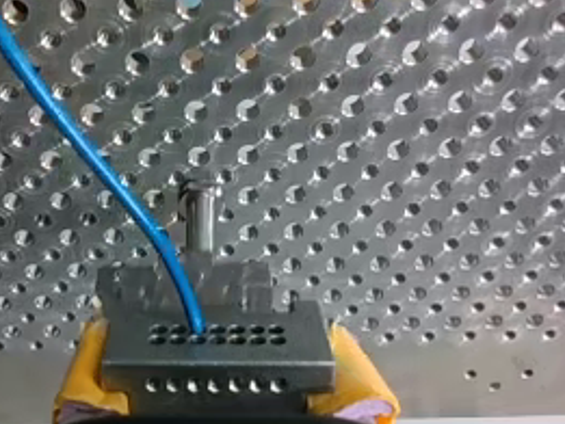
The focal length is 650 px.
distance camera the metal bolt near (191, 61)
9.4 inches

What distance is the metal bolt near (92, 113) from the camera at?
10.0 inches

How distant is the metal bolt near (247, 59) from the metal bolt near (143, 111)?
1.8 inches

